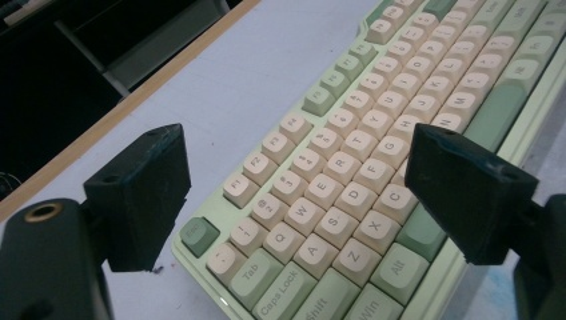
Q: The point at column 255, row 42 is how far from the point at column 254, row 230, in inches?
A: Close to 11.4 in.
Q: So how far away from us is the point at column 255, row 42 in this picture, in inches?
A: The depth is 14.8 in.
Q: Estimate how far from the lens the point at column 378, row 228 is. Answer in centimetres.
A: About 14.3 cm.
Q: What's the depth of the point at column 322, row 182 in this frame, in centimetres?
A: Approximately 16.9 cm.
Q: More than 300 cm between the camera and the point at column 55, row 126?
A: No
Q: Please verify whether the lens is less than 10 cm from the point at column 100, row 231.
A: Yes
